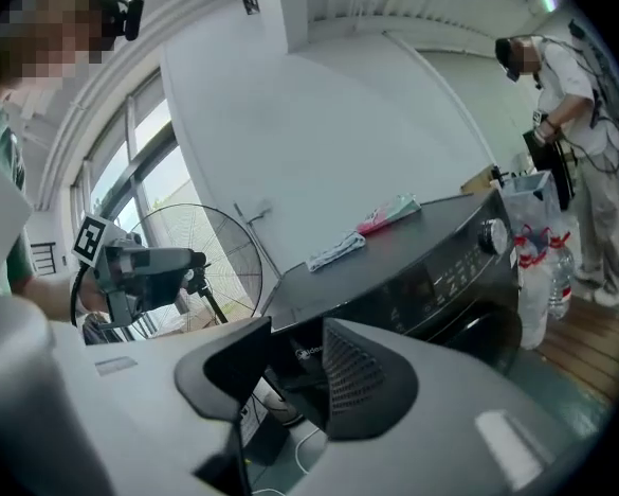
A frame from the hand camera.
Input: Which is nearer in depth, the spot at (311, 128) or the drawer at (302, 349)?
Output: The drawer at (302, 349).
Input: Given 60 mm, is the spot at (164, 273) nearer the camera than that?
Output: No.
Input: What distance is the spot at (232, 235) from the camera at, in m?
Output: 0.936 m.
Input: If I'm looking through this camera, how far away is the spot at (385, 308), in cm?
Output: 20.7 cm.
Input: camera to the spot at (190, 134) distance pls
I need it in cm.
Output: 86.5 cm.
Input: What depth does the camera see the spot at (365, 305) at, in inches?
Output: 8.2 in.
